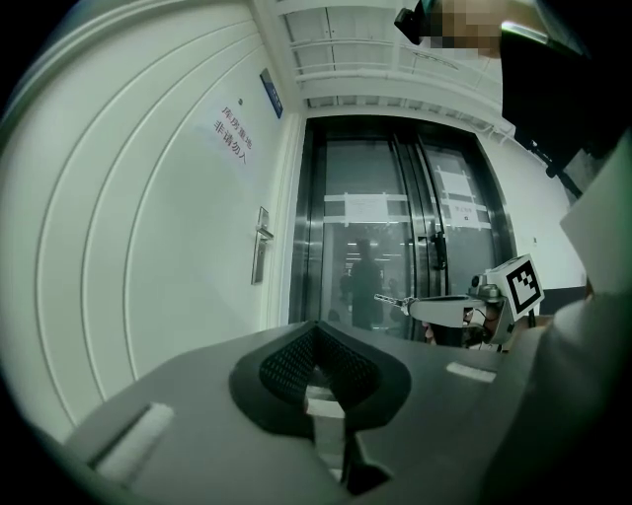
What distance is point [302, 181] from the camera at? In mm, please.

1060mm

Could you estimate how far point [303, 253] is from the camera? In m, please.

1.040m

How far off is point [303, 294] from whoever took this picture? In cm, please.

96.6cm

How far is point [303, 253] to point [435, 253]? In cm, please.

96.0cm

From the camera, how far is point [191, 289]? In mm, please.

297mm

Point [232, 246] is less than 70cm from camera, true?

yes

